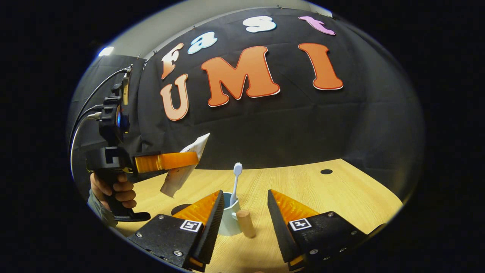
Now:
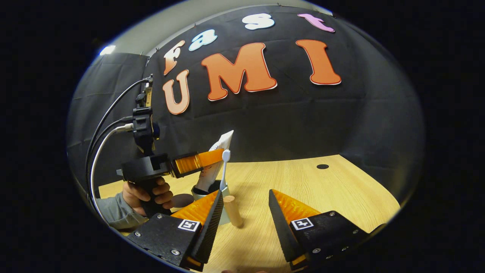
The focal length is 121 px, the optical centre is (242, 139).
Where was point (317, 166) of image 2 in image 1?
[321, 171]
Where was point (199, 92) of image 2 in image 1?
[198, 98]
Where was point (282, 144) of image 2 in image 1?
[285, 150]
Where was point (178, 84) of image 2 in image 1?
[176, 89]
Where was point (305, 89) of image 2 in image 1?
[308, 94]
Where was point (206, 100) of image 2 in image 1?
[206, 106]
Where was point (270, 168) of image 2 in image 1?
[274, 175]
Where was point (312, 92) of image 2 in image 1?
[315, 97]
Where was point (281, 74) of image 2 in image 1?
[284, 79]
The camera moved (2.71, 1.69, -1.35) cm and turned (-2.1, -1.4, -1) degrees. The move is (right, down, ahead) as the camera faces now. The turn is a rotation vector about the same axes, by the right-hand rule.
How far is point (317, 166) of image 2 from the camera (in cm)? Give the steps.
In image 1: (321, 171)
Lens distortion: too large to triangulate
Estimated depth ≈ 44.1 cm
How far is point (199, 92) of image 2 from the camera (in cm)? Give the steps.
In image 1: (198, 98)
Lens distortion: too large to triangulate
Estimated depth ≈ 63.6 cm
